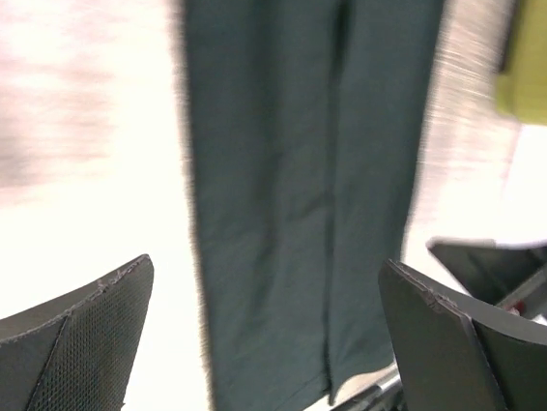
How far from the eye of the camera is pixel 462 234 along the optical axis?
0.549m

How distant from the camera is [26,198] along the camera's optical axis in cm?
17.8

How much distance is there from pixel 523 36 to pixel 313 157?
1.187ft

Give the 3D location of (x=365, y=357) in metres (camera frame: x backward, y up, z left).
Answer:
(-0.433, -0.176, -0.107)

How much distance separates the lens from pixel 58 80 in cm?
17.6

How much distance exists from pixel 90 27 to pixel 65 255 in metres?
0.113

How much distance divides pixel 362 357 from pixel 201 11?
0.383 m

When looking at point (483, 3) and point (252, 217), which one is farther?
point (483, 3)

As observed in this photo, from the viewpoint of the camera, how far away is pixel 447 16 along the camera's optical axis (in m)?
0.377

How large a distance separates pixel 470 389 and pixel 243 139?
0.640 feet

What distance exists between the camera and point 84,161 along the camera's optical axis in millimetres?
191

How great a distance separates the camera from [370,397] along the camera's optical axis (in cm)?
47.4

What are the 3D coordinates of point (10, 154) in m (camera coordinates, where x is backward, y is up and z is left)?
(-0.170, 0.023, 0.118)

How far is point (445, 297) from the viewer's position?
0.097m

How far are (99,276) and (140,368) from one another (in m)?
0.075

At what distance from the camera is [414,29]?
0.345 meters

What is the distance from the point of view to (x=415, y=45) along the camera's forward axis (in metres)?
0.352

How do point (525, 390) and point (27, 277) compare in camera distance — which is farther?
point (27, 277)

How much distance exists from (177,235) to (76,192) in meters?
0.065

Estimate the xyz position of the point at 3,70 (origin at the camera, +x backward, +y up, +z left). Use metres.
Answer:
(-0.162, 0.057, 0.115)

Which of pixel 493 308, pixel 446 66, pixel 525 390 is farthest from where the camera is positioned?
pixel 446 66

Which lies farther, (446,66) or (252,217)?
(446,66)

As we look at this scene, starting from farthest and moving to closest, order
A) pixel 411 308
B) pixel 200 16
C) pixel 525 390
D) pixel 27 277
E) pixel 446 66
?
pixel 446 66, pixel 200 16, pixel 27 277, pixel 411 308, pixel 525 390
